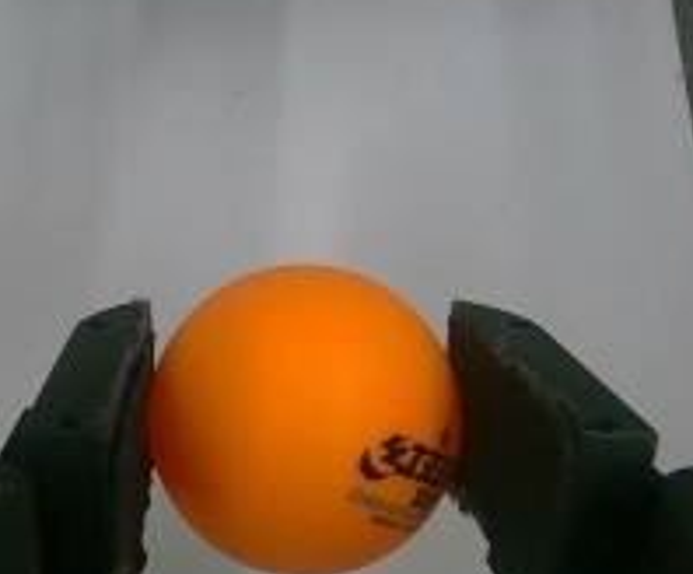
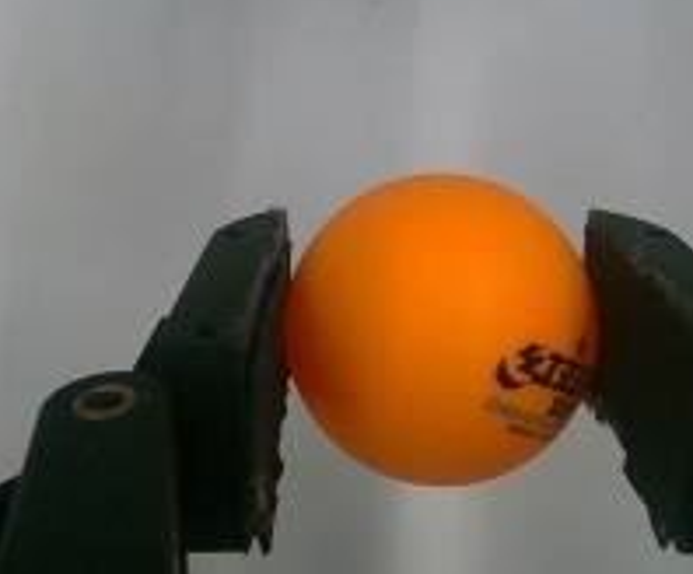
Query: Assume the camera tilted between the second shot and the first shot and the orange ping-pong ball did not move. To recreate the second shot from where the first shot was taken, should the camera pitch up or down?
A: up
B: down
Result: B
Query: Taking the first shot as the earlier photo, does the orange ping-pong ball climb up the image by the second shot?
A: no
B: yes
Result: B
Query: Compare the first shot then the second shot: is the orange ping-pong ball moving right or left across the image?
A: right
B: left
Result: A
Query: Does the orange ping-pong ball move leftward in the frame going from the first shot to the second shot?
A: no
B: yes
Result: A
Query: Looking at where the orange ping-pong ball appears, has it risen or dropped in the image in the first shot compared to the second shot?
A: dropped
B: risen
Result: A
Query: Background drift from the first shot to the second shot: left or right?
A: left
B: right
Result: B
